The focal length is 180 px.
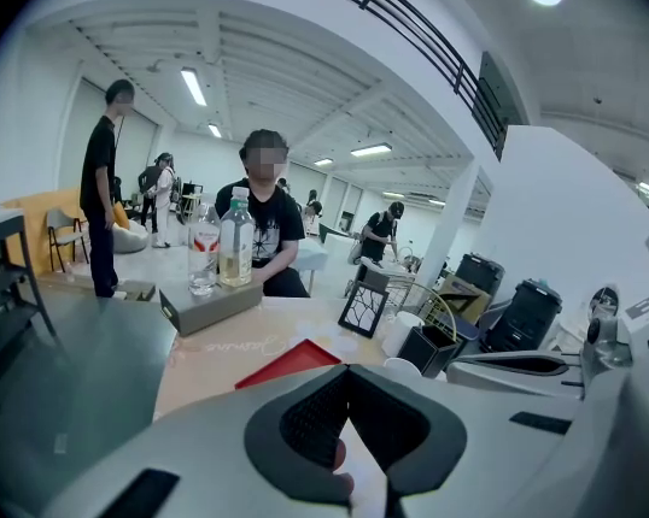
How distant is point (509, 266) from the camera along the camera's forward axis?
1.865m

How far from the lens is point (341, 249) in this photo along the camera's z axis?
4297 mm

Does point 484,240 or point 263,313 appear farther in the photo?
point 484,240

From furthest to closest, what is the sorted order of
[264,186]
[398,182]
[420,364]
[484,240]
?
[398,182], [484,240], [264,186], [420,364]

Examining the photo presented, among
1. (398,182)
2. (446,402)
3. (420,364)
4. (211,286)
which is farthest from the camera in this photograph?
(398,182)

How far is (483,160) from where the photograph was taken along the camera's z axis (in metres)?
2.015

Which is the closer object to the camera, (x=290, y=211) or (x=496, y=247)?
(x=290, y=211)

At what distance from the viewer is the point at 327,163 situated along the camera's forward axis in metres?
5.042

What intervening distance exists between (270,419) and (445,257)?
2.896m

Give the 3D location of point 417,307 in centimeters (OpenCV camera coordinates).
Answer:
(132.5, 68.6, 231.4)

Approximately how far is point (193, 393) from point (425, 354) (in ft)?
1.434

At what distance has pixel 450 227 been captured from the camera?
221.9cm

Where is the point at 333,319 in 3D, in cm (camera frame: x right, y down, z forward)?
(2.5, 18.4, 52.9)

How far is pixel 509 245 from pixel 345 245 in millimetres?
3233

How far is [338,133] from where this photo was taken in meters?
3.446

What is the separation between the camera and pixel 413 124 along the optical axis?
7.459 ft

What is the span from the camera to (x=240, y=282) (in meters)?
0.449

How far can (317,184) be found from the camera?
5.446m

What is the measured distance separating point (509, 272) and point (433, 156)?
255.4 cm

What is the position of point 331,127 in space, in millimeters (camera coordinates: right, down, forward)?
(70, -2397, 2960)

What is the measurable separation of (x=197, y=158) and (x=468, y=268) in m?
6.232

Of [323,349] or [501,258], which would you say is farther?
[501,258]

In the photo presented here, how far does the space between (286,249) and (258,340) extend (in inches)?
25.94
